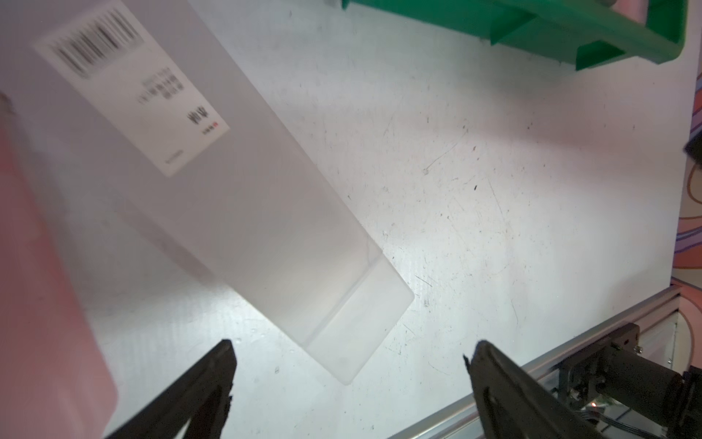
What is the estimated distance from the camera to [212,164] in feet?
0.427

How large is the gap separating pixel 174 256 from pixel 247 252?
3.5cm

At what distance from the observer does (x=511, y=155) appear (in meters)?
0.229

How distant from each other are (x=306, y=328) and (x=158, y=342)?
79 mm

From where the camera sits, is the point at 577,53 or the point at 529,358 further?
the point at 529,358

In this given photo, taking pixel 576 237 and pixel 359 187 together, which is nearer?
pixel 359 187

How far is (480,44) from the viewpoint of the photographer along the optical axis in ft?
0.655

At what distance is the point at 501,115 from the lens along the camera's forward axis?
0.716ft

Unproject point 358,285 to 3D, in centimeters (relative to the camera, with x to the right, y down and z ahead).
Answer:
(0.5, 4.6, 17.5)

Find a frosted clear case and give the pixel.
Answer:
[246,197]

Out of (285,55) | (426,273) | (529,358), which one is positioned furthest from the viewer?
(529,358)

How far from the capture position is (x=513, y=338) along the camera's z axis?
25.9 centimetres

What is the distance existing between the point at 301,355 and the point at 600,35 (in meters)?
0.290

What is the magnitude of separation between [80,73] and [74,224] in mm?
62

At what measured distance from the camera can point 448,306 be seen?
0.703 ft

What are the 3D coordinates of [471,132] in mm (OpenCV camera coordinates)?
(100, -65, 205)

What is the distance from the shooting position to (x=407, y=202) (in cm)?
18.5

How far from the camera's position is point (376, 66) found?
164 mm
